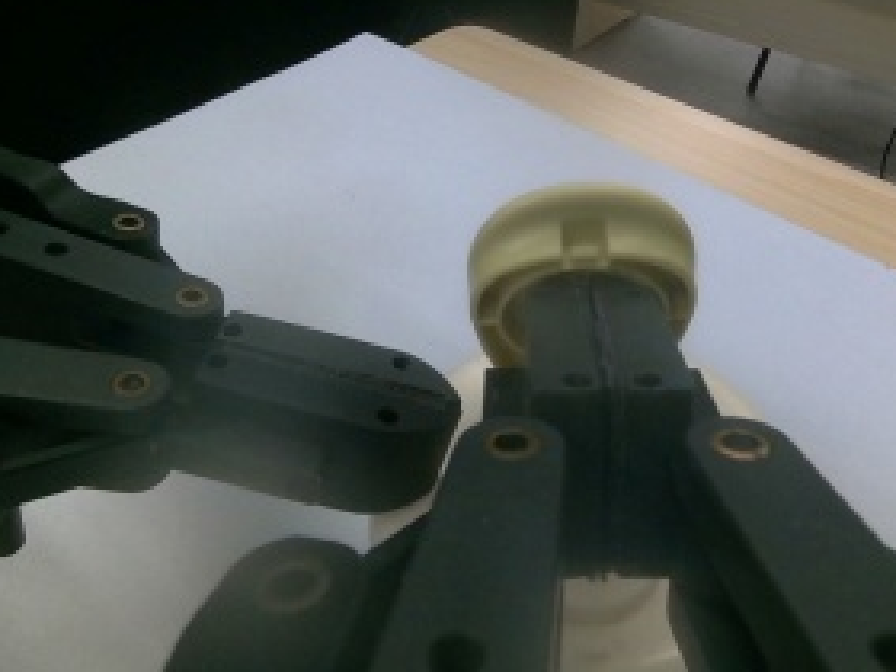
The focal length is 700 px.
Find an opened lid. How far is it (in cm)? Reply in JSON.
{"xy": [580, 248], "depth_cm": 14.0}
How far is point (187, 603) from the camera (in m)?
0.22
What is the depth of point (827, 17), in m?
1.29
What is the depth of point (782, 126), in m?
1.62
